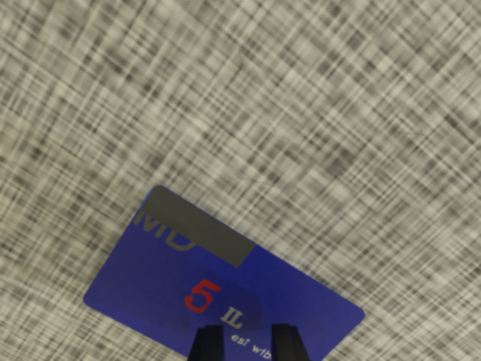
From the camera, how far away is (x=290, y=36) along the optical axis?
0.084 m

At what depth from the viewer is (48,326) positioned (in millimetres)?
117

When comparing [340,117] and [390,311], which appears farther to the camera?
[390,311]

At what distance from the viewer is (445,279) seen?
108 millimetres

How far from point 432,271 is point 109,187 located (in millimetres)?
109

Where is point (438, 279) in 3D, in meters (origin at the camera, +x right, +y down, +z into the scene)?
(0.067, 0.033, 0.108)

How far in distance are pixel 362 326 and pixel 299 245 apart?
4.1 centimetres

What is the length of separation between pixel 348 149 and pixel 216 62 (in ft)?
0.149

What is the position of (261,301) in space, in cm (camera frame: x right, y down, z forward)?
(0.7, 4.2, 11.1)

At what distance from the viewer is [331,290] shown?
0.110 m

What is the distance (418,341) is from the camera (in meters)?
0.117

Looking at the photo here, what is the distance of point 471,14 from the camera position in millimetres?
82

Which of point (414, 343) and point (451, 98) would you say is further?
point (414, 343)

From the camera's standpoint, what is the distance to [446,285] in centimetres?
10.9

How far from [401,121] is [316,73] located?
28 millimetres

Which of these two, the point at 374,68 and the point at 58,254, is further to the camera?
the point at 58,254

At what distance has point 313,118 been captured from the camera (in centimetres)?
9.1

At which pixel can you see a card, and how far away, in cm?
(212,283), 10.9 cm
